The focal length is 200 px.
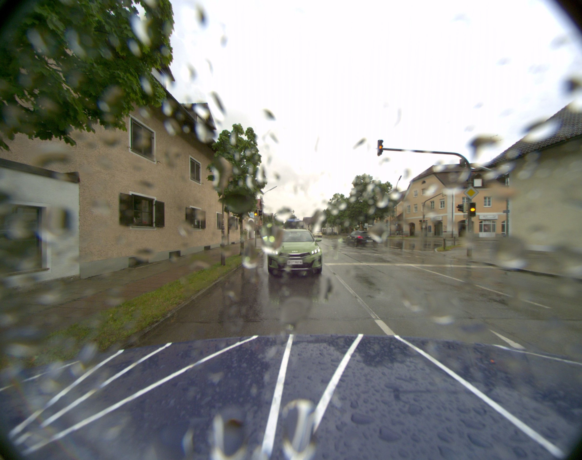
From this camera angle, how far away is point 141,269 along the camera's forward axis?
791cm

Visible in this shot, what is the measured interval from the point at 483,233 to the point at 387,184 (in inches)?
699

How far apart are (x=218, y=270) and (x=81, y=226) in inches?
163

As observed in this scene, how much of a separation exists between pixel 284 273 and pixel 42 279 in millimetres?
6103

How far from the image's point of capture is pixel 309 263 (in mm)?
6331

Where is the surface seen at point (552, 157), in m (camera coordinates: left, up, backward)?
(-15.12, 4.33, -11.86)

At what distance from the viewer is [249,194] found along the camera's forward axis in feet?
31.6

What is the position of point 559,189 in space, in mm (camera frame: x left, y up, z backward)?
(-15104, 2446, -11560)

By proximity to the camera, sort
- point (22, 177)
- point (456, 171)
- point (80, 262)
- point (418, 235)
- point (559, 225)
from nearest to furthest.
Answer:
point (22, 177) < point (80, 262) < point (559, 225) < point (456, 171) < point (418, 235)

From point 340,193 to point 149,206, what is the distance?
235ft

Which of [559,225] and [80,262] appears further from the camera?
[559,225]

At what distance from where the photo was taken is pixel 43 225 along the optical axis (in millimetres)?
5134

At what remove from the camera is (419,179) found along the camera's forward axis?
1569 inches

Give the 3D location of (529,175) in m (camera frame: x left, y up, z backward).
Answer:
(-15.18, 3.64, -13.06)

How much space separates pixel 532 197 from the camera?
42.1 ft

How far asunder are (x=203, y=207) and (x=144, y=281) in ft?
25.1

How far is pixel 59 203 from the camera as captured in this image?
5.42 meters

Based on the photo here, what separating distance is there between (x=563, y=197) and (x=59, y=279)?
22.3m

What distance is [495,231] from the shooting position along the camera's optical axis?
104ft

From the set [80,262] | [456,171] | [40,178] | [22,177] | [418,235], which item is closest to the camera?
[22,177]

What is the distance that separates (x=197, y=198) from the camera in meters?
12.6

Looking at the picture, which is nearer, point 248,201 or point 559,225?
point 248,201

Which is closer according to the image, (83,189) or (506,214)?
(83,189)
